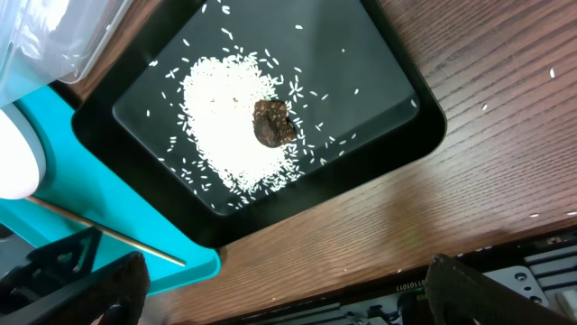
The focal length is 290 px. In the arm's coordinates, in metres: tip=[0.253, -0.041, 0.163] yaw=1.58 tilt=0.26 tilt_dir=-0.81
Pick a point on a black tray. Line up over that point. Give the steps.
Black tray: at (407, 126)
Spot straight below the gripper: (328, 85)
Gap right in the picture: about 0.067 m
Gap up in the picture: about -0.029 m
Picture right, in the arm's axes = (cos(yaw), sin(yaw)) = (cos(1.58), sin(1.58)) = (-0.009, 1.000)
Picture up, in the arm's axes = (-sin(yaw), cos(yaw)) = (-1.000, -0.009)
Move = gap right * picture right + gap up * picture up = 0.067 * (-0.009, 1.000) + (-0.029) * (-1.000, -0.009) = (0.028, 0.067) m
Goal = tip + move = (0.253, -0.041) + (0.028, 0.067) = (0.281, 0.026) m
Length of the move = sqrt(0.028^2 + 0.067^2) = 0.073 m
Lined up before the move (within 0.02 m)? 0.073 >= 0.02, so no
